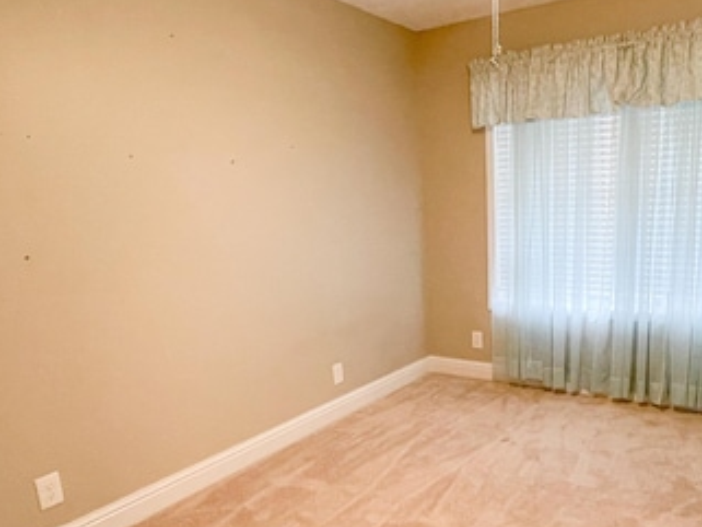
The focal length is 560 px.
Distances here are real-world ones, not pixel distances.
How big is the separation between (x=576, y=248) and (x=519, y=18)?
1.41 m

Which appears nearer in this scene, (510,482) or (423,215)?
(510,482)

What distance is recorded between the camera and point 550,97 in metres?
3.24

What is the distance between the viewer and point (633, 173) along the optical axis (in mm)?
2971

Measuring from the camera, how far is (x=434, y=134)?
3.88m

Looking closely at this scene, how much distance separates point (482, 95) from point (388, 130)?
0.63 meters

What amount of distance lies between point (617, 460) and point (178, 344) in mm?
2120

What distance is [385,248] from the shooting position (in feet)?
12.1

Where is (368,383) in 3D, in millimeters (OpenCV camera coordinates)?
(139, 789, 3554)

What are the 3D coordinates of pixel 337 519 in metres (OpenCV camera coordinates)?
(-0.04, 1.06, 2.22)

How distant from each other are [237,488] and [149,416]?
1.69 feet

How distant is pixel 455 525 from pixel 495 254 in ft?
6.62

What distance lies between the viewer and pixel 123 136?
7.92ft

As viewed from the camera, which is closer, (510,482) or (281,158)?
(510,482)

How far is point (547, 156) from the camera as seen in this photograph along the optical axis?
130 inches

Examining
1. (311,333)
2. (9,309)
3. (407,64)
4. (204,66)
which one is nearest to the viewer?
(9,309)

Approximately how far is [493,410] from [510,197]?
136 centimetres

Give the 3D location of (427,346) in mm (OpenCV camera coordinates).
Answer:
(600, 633, 4079)

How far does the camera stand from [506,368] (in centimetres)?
365

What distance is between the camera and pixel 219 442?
272cm

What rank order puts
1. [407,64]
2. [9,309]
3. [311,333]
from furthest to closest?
[407,64], [311,333], [9,309]

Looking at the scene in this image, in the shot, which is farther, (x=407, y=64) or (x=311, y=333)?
(x=407, y=64)

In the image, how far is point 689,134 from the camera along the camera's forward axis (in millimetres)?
2784
